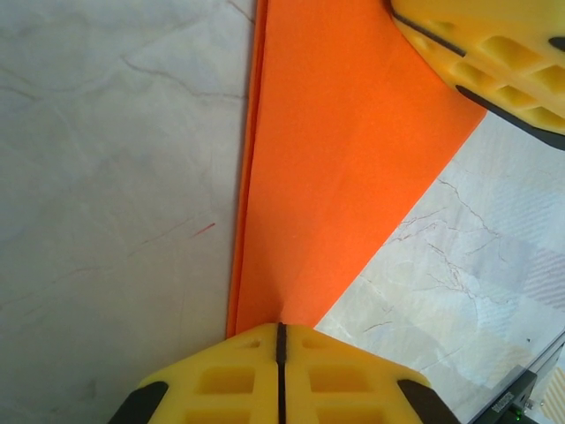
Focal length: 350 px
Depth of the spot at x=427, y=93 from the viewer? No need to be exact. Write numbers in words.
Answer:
one hundred two millimetres
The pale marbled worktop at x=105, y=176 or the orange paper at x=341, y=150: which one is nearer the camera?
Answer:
the pale marbled worktop
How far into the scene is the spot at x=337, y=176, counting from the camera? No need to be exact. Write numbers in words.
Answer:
ninety millimetres
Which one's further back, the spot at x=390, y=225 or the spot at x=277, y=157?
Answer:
the spot at x=390, y=225
